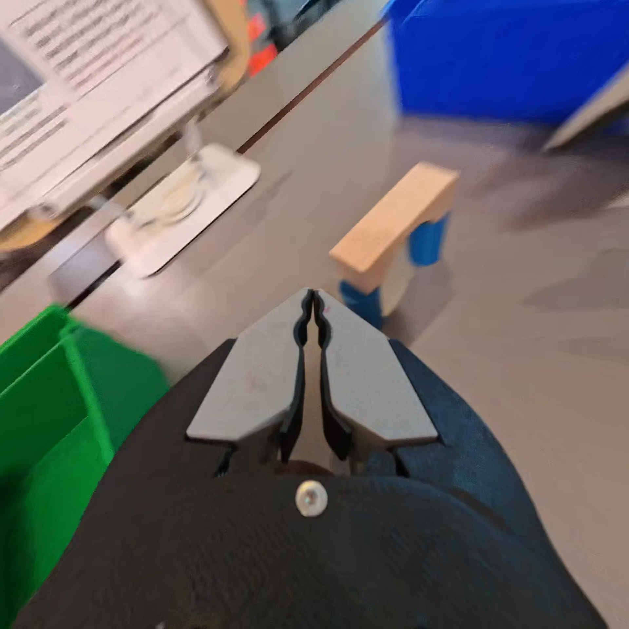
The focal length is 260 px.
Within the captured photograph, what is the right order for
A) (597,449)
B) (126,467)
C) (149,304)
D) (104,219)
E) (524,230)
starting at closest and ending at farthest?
(126,467) → (597,449) → (524,230) → (149,304) → (104,219)

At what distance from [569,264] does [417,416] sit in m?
0.237

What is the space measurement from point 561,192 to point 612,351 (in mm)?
150

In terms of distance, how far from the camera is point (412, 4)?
296 mm

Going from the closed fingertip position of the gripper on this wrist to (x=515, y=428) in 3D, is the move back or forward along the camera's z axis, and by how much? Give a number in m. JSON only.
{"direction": "forward", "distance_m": 0.024}

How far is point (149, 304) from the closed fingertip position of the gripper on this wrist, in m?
0.271

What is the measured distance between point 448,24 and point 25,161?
390 millimetres

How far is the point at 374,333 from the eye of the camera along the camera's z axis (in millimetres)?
99

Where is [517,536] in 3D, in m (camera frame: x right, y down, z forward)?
(0.037, 0.041, 0.048)

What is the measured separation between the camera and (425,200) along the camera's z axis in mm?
167

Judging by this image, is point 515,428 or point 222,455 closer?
point 222,455

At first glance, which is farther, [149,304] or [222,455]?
[149,304]

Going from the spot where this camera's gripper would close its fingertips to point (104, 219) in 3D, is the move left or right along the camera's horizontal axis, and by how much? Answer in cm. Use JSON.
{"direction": "left", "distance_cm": 35.6}

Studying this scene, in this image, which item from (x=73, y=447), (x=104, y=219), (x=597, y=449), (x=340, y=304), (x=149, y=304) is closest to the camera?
(x=340, y=304)

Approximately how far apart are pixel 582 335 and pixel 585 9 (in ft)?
0.800

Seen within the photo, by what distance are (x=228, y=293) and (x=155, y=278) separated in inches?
4.77

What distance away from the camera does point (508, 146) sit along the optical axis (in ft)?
0.913

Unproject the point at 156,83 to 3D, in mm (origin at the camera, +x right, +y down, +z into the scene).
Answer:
(-143, -210, 239)

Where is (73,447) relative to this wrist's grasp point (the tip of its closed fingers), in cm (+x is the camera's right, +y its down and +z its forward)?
(-24.3, 14.9, 11.5)

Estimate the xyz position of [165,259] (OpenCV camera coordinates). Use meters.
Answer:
(-0.198, -0.074, 0.352)

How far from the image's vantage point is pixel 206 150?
443 millimetres

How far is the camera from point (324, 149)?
36.4cm

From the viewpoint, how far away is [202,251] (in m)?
0.343

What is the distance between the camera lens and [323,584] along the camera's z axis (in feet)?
0.132

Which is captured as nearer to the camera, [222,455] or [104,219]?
[222,455]

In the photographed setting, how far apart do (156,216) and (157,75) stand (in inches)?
7.53

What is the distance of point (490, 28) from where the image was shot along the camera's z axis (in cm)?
23.3
